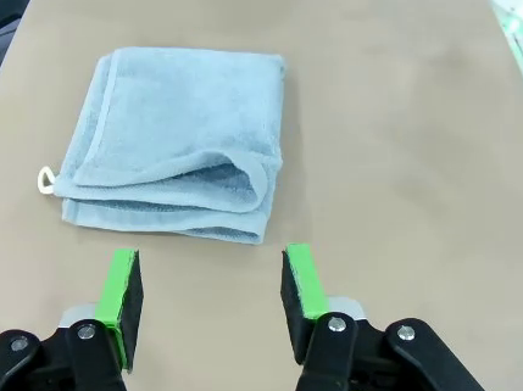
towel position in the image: (177, 143)
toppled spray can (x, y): not in view
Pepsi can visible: false
